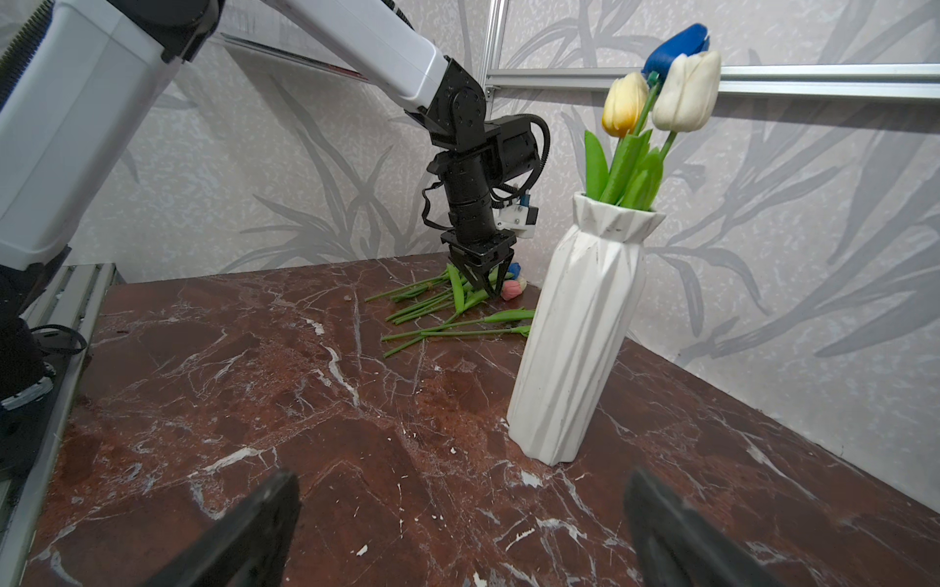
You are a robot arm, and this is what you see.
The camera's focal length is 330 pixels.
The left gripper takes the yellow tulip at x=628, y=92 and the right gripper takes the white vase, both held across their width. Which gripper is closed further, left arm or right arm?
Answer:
left arm
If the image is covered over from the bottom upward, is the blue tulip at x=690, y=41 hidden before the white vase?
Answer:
no
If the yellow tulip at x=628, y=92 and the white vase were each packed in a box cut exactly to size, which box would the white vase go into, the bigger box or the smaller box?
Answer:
the bigger box
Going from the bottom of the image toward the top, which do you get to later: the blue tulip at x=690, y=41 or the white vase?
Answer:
the blue tulip
